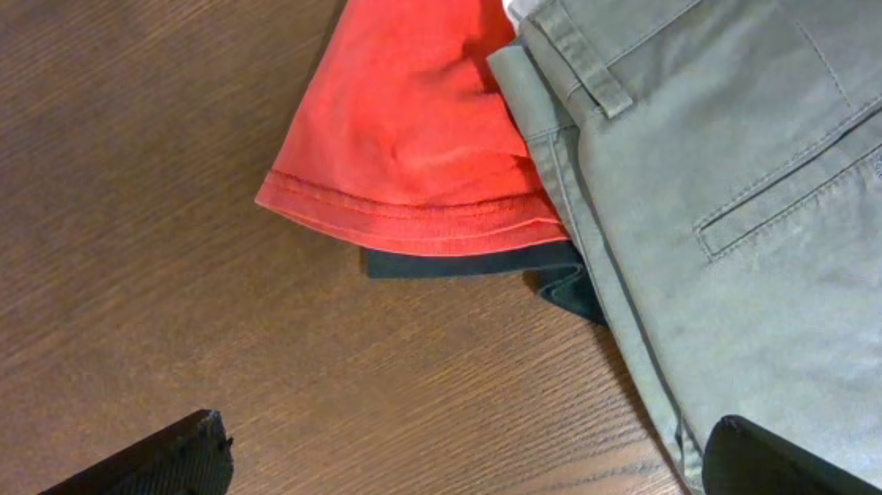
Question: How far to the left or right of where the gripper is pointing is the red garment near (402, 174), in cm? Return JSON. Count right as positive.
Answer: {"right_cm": -2.8}

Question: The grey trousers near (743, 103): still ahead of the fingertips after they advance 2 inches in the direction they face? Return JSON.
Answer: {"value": true}

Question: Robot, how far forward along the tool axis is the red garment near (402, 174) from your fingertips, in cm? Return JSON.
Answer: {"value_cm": 14.0}

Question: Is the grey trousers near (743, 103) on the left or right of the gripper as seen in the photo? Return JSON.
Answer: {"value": "right"}

